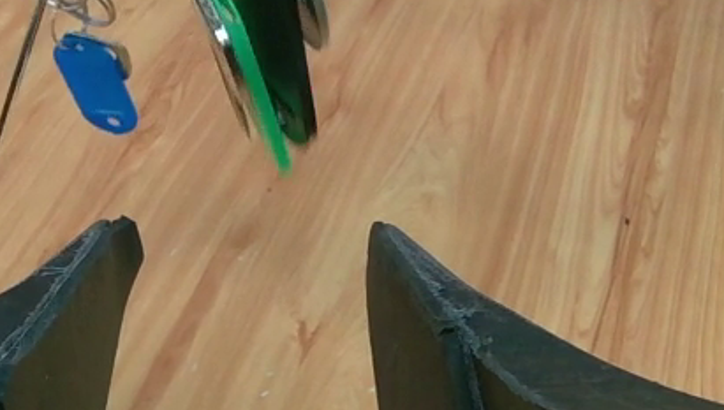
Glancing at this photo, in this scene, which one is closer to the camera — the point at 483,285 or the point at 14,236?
the point at 483,285

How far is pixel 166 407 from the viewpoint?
1.257 feet

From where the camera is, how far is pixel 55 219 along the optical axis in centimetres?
45.4

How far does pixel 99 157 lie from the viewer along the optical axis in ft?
1.583

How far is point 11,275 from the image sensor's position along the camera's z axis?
430mm

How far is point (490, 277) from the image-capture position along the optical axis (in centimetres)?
42.2

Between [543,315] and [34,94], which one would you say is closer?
[543,315]

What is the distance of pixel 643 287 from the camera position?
416mm

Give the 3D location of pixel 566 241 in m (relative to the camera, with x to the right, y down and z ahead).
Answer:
(0.108, 0.019, 0.433)

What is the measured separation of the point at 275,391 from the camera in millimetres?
387

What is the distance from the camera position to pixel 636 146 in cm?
46.8

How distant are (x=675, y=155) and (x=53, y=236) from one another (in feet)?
1.210

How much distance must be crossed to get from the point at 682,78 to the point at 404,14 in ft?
0.600

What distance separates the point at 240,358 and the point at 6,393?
0.333 meters

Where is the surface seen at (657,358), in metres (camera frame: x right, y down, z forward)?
(0.139, 0.072, 0.394)

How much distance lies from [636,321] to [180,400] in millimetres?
231

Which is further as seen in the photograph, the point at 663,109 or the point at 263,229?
the point at 663,109
